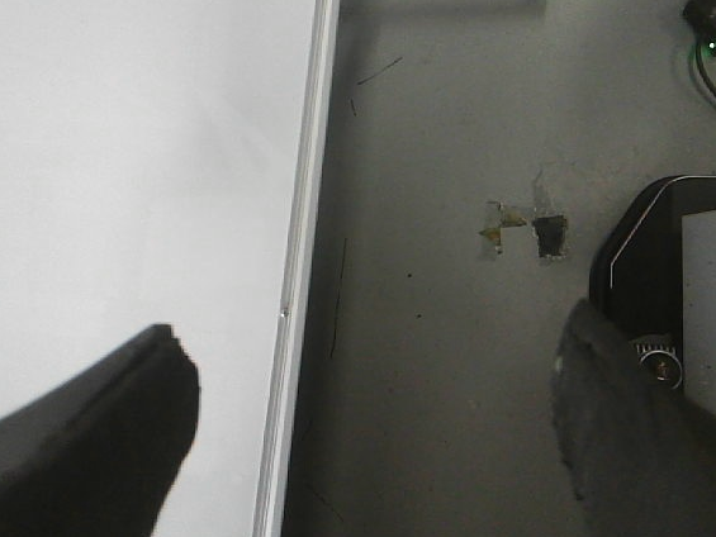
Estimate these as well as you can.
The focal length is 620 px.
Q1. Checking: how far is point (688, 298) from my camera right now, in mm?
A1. 738

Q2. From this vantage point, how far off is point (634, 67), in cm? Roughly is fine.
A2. 96

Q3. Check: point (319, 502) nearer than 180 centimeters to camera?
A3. yes

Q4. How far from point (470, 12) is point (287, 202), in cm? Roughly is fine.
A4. 84

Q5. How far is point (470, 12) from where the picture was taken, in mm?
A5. 1046

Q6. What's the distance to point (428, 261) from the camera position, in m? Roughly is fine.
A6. 1.00

